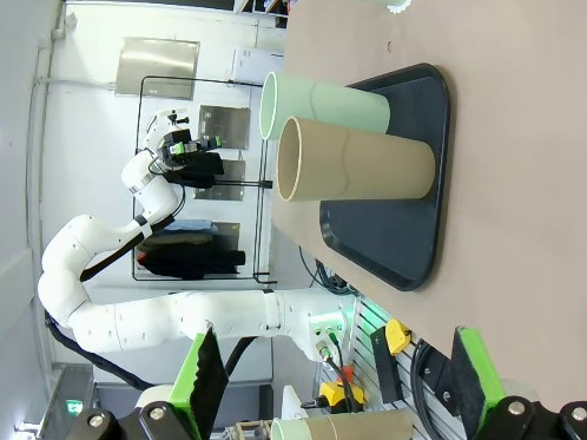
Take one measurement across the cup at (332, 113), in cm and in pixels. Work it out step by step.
True span: about 16.9 cm
Endpoints: (260, 104), (388, 120)
Apparent span = sqrt((388 - 260)^2 + (120 - 104)^2) = 129 px
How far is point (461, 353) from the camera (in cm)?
12.3
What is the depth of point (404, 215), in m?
0.510
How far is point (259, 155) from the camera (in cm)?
429.8
